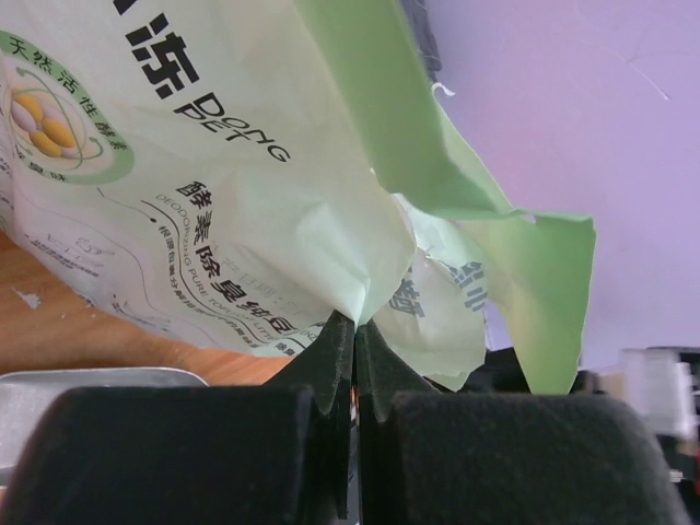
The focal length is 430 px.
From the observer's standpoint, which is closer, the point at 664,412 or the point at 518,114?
the point at 664,412

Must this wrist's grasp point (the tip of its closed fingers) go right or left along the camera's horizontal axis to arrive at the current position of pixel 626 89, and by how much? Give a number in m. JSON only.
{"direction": "right", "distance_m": 0.389}

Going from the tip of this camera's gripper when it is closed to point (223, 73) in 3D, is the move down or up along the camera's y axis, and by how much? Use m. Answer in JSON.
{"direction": "up", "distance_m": 0.068}

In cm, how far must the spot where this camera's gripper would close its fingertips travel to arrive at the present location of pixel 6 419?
23.2

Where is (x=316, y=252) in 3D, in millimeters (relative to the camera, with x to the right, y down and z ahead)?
(-12, -4, 131)

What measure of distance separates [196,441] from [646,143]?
748 millimetres

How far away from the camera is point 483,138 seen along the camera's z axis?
0.732 m

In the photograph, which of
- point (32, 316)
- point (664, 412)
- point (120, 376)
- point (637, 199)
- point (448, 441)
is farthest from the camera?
point (637, 199)

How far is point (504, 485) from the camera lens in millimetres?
30

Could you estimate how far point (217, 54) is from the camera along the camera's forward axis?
10.6 cm

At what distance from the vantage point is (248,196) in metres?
0.131

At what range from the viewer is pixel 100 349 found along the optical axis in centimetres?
28.8

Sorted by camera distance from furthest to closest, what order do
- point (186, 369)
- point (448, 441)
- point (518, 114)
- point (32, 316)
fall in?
1. point (518, 114)
2. point (186, 369)
3. point (32, 316)
4. point (448, 441)

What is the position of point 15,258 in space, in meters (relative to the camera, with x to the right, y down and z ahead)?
(-0.206, -0.005, 0.254)

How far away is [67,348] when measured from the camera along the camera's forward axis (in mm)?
272

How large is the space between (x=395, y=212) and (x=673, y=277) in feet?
2.287

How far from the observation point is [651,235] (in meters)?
0.639

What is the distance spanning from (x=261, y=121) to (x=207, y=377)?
0.941 ft

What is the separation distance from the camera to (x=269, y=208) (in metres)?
0.131

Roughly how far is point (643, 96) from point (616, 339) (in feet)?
1.241

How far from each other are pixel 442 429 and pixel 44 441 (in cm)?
3.0

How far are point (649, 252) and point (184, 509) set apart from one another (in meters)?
0.771

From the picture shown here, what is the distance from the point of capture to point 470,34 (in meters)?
0.700

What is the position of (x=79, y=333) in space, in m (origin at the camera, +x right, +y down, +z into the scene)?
(-0.183, 0.044, 0.279)

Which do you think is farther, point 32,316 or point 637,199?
point 637,199

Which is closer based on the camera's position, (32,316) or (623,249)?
(32,316)

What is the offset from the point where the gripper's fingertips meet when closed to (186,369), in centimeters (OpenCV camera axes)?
(-13.4, 6.3, 18.8)
